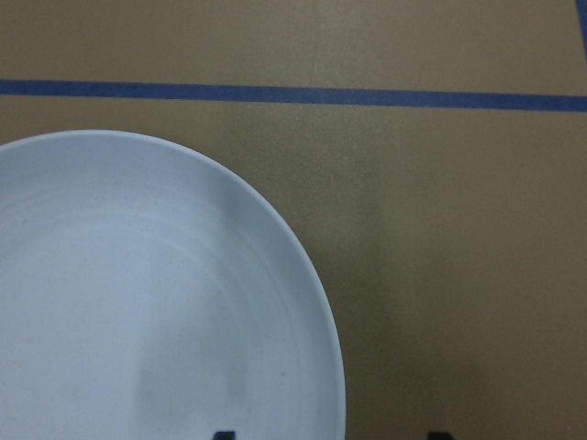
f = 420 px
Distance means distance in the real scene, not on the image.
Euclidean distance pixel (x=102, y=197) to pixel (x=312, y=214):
10.3cm
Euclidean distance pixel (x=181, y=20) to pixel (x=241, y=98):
6.6cm
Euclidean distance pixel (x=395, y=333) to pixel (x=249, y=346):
6.7cm
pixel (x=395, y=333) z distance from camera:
19.4cm
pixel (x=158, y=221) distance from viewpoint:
20.6cm
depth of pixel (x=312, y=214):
21.3cm
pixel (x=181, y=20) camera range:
25.2cm
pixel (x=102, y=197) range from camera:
20.6cm
